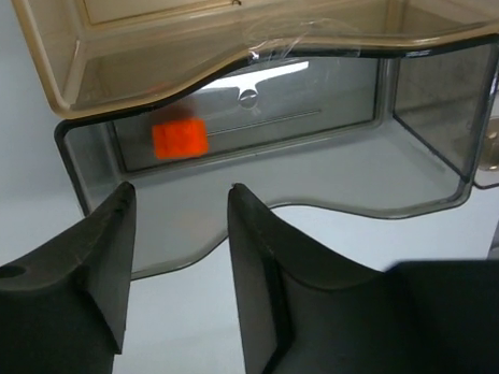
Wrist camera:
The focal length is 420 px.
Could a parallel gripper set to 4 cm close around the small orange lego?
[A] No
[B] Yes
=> B
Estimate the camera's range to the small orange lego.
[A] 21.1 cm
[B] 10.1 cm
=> A
